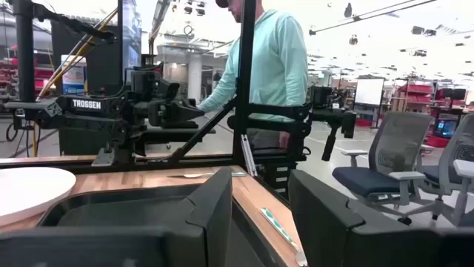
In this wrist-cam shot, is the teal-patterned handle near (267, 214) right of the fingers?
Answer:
Yes.
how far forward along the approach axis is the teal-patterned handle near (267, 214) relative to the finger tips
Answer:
Approx. 0.333m.
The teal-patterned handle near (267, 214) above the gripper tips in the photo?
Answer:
No.
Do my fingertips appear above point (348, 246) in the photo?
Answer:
Yes.
